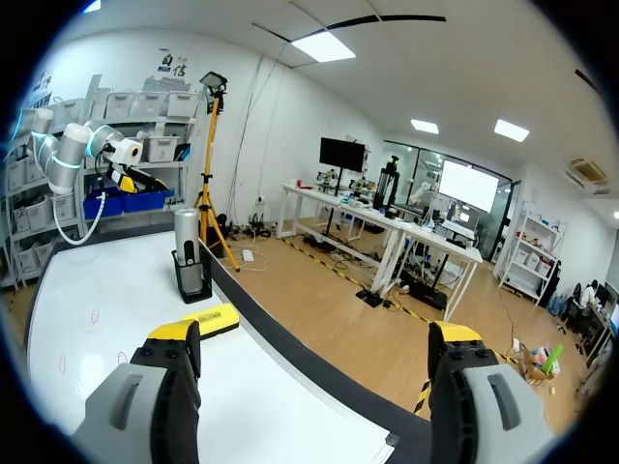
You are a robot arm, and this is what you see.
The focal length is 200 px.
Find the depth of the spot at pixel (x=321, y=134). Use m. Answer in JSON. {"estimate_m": 3.48}
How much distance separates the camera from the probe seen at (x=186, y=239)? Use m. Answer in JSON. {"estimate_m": 0.33}
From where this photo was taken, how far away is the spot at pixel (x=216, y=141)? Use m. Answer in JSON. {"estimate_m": 2.17}
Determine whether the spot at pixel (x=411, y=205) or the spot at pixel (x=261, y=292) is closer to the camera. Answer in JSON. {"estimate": "spot at pixel (x=261, y=292)"}
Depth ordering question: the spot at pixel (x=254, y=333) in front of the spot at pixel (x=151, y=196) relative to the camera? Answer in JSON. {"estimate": true}
